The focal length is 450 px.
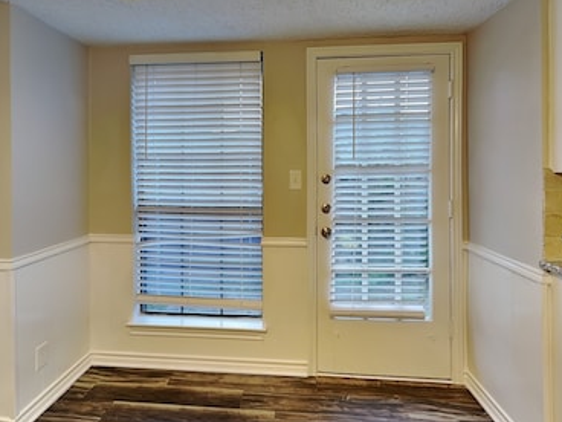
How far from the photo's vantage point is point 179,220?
2979 mm

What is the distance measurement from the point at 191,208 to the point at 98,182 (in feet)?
2.16

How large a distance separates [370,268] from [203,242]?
109 cm

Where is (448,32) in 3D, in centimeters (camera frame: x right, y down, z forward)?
(99, -106, 268)

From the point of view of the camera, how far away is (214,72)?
287 cm

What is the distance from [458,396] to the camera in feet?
8.76

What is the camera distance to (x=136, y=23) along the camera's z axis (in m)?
2.42

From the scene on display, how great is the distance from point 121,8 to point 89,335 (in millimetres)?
2091

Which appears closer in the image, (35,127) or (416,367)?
(35,127)

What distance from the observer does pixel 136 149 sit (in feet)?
9.69

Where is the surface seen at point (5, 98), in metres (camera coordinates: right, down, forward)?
(-1.34, -0.55, 2.12)

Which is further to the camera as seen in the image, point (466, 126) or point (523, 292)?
point (466, 126)

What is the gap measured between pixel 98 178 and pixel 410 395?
2384 mm

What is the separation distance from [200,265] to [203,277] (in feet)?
0.28

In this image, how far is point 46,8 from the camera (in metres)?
2.20

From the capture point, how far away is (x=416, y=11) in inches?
91.3

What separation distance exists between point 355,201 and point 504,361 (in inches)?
45.9

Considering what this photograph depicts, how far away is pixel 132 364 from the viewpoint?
300 cm

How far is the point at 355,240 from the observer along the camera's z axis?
2.83 m

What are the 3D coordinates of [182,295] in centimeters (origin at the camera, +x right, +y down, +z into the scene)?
(-67, 57, 300)

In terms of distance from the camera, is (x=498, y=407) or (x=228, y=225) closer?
(x=498, y=407)
